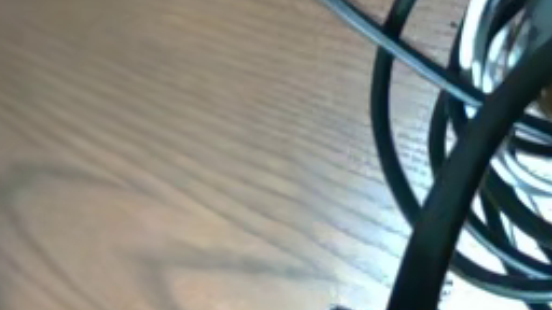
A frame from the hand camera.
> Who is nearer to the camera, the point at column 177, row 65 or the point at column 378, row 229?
the point at column 378, row 229
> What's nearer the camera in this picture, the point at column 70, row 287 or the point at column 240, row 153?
the point at column 240, row 153
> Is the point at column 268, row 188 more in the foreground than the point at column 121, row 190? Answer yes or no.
yes
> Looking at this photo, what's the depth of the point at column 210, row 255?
about 31.4 centimeters
